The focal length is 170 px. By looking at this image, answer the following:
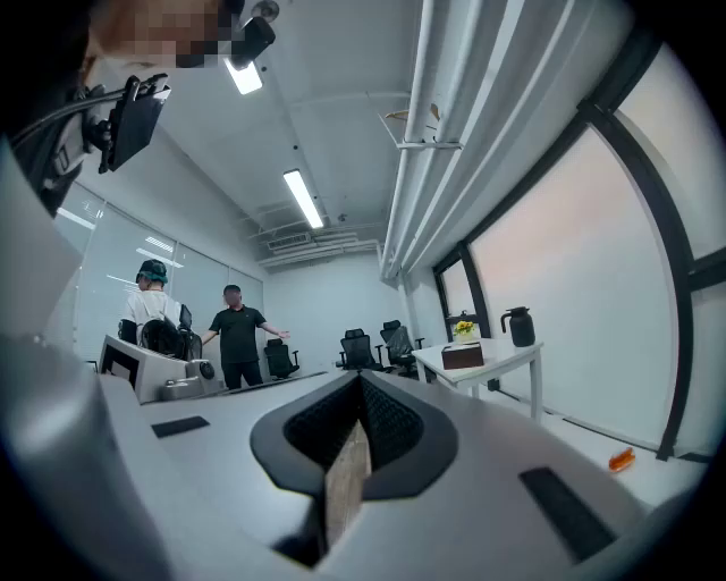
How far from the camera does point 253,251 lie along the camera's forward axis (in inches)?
134.12

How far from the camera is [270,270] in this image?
3938mm

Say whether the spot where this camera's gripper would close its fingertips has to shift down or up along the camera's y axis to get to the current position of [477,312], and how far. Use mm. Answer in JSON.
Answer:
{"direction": "down", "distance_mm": 206}

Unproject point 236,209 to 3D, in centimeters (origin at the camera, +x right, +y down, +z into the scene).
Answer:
(-250.1, -158.7, 278.7)

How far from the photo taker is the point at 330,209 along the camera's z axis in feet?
10.122

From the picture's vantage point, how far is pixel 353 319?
362.3 centimetres

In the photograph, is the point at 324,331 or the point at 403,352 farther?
the point at 324,331

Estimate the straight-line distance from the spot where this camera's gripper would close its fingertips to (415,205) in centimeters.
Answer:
162.2

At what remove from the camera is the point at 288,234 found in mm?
3651

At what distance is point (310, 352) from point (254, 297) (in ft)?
5.493

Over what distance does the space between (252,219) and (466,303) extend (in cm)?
413.2

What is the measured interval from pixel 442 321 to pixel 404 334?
790mm

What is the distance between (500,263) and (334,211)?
289.6cm

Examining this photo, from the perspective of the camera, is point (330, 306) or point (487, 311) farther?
point (330, 306)

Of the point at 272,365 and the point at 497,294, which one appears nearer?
the point at 497,294

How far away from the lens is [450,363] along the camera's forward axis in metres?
0.773

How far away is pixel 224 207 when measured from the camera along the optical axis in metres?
2.434

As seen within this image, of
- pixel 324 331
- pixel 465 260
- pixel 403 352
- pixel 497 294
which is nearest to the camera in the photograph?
pixel 497 294

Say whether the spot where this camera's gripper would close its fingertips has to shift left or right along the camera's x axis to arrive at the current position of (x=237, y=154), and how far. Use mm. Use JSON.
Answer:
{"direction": "left", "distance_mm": 1729}

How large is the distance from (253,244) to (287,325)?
196.6 centimetres

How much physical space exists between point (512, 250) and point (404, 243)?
49.32 inches

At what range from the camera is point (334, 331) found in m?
3.576

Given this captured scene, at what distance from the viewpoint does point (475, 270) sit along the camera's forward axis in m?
1.703

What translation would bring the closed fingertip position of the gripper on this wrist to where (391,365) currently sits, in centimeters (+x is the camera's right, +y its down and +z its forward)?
(53.9, 134.1, 283.9)

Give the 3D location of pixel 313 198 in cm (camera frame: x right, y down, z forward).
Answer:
(-86.9, -162.2, 279.0)

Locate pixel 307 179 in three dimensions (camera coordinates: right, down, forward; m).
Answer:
(-0.883, -1.772, 2.444)

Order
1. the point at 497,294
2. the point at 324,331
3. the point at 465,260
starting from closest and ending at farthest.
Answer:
the point at 497,294, the point at 465,260, the point at 324,331
